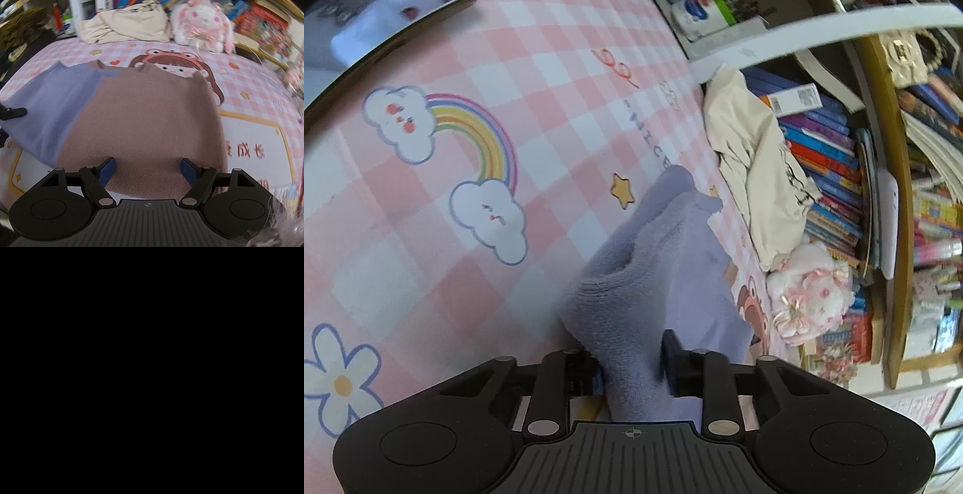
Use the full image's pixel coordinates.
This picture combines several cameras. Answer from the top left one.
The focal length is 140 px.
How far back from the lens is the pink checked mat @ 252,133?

It's 0.203 meters away.

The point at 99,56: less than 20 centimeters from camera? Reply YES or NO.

NO

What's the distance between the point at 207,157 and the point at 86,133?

Around 0.134 meters.

